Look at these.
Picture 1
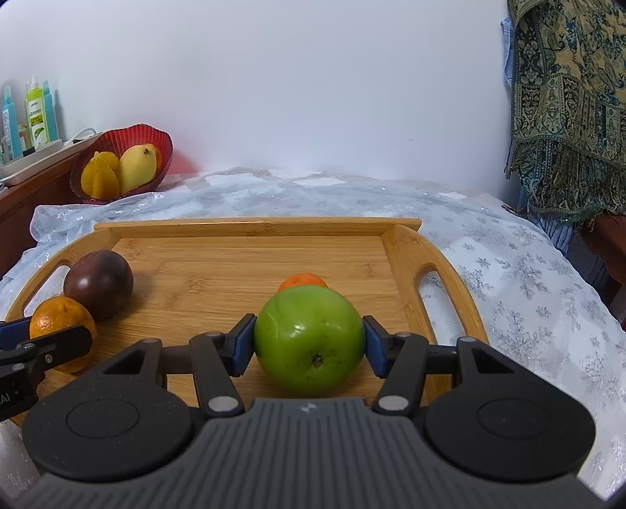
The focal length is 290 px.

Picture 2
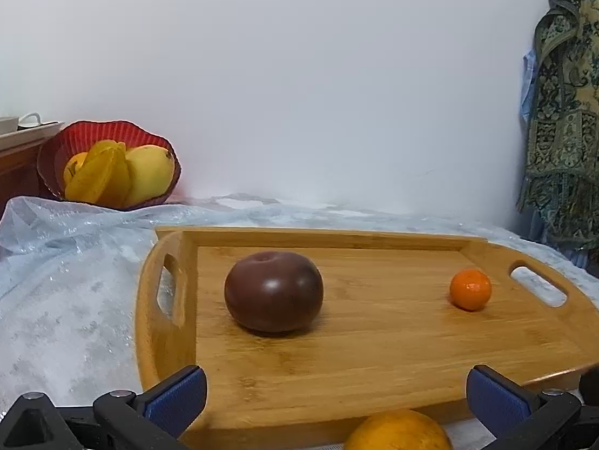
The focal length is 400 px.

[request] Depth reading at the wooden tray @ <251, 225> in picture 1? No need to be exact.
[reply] 29 cm
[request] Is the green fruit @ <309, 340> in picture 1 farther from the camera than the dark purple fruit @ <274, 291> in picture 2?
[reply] nope
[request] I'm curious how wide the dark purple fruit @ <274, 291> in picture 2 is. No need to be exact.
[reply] 7 cm
